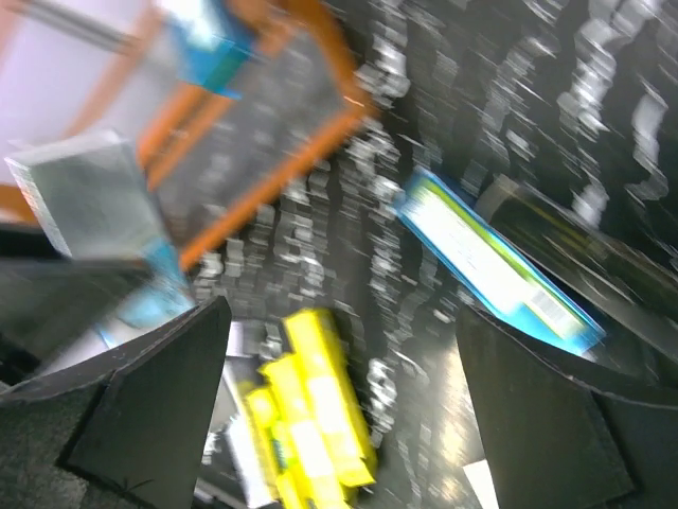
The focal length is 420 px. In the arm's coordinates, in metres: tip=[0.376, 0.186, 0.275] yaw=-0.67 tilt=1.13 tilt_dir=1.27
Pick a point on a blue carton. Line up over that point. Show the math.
Blue carton: at (491, 267)
Going straight down, the gripper lands at: (524, 311)
Error right in the picture ≈ -0.014 m
Error up in the picture ≈ 0.035 m
Picture right, in the arm's axes = (cos(yaw), sin(yaw)) = (cos(-0.67), sin(-0.67)) = (0.784, -0.621)
Picture up, in the arm's axes = (-sin(yaw), cos(yaw)) = (0.621, 0.784)
Move = error right × picture right + error up × picture up = -0.014 × (0.784, -0.621) + 0.035 × (0.621, 0.784) = (0.011, 0.036) m
Target = tip + move = (0.376, 0.186) + (0.011, 0.036) = (0.387, 0.222) m
Length of the move = √(0.011² + 0.036²) = 0.038 m
Lined up already (within 0.02 m)? 0.038 ≥ 0.02, so no
